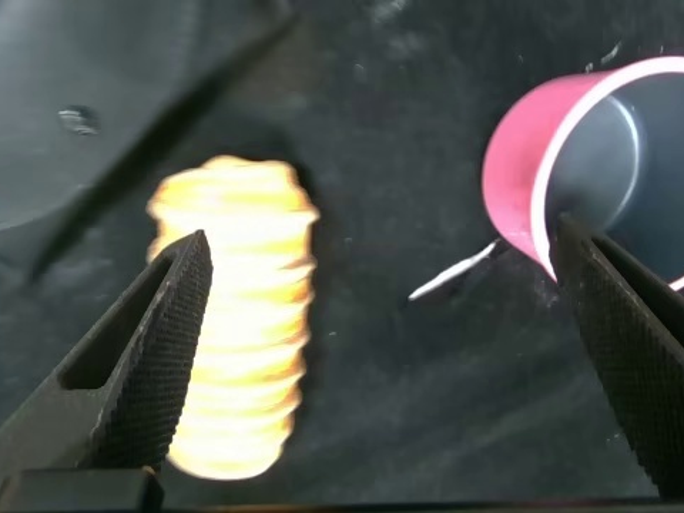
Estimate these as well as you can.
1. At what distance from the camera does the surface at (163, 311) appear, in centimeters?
Estimated at 9 centimeters.
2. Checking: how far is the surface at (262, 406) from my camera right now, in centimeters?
19 centimeters.
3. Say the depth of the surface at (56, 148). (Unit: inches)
It's roughly 6 inches from the lens.
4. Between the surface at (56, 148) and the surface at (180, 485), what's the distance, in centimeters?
It's about 18 centimeters.
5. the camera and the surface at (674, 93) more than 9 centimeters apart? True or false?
True
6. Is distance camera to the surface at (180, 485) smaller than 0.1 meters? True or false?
False
